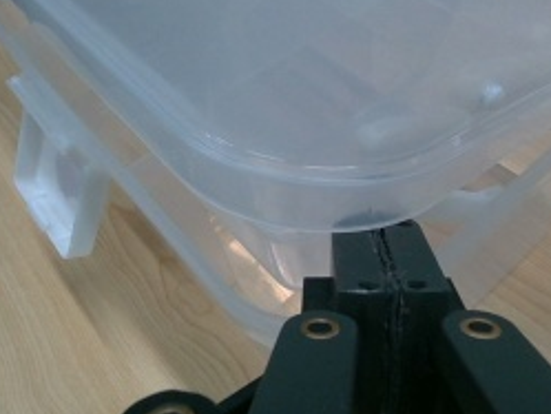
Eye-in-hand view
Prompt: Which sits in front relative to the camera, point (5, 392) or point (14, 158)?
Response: point (5, 392)

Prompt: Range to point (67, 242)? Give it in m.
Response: approx. 0.213m

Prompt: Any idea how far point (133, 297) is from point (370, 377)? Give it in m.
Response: approx. 0.200m

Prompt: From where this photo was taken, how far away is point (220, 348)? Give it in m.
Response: approx. 0.232m

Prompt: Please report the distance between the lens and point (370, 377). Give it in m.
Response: approx. 0.082m

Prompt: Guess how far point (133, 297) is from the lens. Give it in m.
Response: approx. 0.259m

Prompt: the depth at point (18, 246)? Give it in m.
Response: approx. 0.295m

